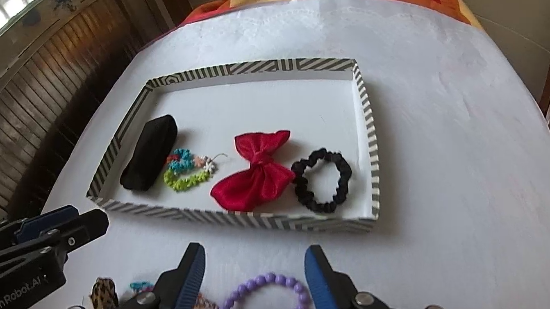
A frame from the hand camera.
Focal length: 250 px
Q: So the gripper opens to 3 cm. Is the black scrunchie too wide for it? Answer yes or no.
A: Yes
Q: Looking through the camera, how would the red satin bow @ (246, 189) have to move, left/right, up/down and forward/back, to end up at the striped shallow tray @ (305, 222)?
A: 5.0 cm right, 2.7 cm down, 3.6 cm back
Q: Camera directions only: what left/right, up/down and forward/back move takes the black scrunchie @ (305, 196) to the red satin bow @ (246, 189)?
A: 5.6 cm left, 0.7 cm up, 0.6 cm forward
